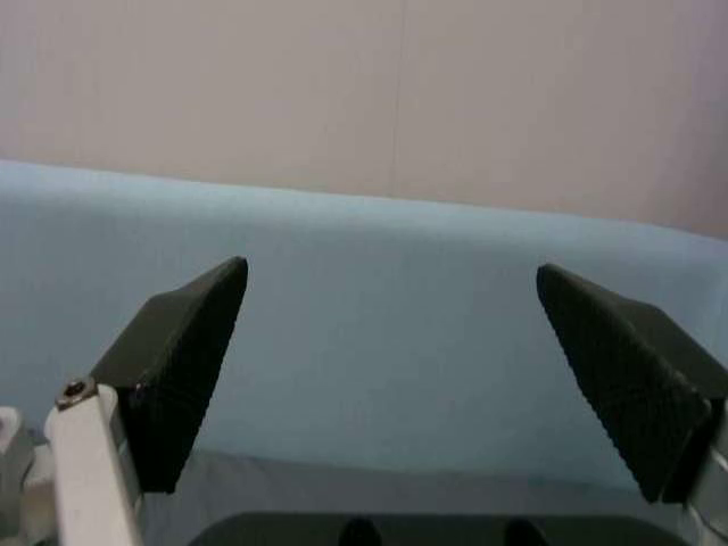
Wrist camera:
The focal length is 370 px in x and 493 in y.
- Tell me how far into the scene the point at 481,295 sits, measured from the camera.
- 31.9 cm
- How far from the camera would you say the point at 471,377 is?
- 33.4 cm
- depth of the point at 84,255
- 32.3 cm
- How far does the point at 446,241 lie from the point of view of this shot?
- 31.5 cm
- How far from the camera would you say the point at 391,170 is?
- 42.4 cm
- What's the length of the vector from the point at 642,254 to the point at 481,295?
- 13.9 cm
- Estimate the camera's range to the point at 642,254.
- 31.3 cm
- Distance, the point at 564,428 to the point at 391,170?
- 26.8 cm
